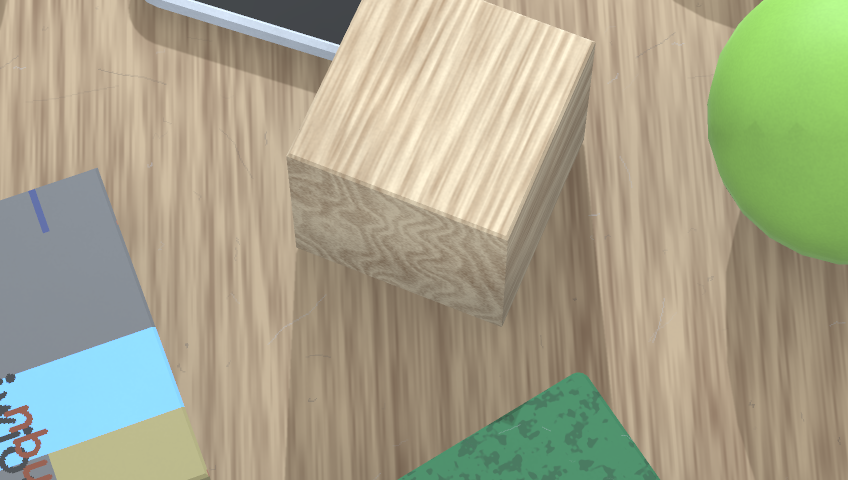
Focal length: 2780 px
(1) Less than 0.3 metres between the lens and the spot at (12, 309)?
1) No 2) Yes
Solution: 1)
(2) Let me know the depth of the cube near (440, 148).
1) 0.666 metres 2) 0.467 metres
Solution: 1)
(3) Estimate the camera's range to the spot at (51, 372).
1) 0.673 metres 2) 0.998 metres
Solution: 1)
